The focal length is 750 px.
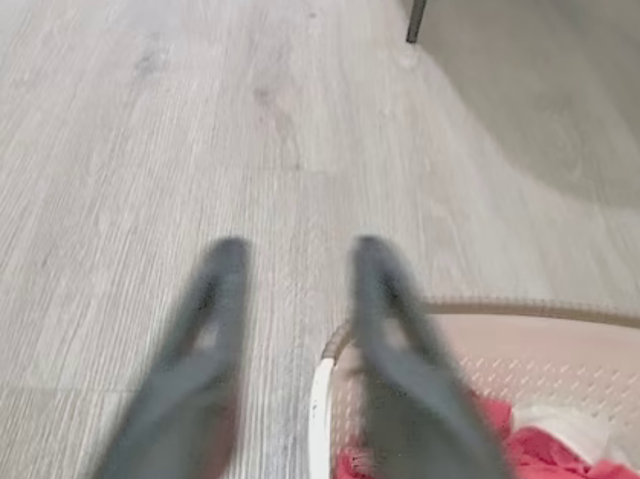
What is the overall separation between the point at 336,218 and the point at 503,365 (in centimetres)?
29.9

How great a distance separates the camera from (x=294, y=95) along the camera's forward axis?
3.212 ft

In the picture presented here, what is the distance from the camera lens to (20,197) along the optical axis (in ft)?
2.615

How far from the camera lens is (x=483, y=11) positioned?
1.195m

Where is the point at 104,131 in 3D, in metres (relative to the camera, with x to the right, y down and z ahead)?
(-0.261, -0.132, 0.890)

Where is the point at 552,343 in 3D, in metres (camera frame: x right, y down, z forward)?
(0.169, 0.075, 0.551)

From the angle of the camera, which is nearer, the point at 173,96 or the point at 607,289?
the point at 607,289

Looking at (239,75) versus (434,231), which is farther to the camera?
(239,75)

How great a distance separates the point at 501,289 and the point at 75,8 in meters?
0.766

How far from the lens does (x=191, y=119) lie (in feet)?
3.021

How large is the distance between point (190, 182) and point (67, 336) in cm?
23.4

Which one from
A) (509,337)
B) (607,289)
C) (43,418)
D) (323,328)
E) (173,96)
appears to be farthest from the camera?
(173,96)

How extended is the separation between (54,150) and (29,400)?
0.338m

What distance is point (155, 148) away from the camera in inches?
34.46

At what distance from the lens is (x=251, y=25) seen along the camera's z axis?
1.106 metres

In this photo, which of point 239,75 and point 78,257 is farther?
point 239,75

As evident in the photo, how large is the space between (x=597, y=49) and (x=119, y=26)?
28.77 inches

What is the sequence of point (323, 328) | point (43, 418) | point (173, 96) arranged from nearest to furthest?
1. point (43, 418)
2. point (323, 328)
3. point (173, 96)

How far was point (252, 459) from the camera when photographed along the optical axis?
60.1 centimetres

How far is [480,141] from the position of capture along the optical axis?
36.78 inches

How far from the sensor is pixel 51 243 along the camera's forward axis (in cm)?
75.5

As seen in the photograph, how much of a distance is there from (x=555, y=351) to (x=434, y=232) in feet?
0.890

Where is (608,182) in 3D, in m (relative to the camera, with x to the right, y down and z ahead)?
(0.348, -0.071, 0.894)
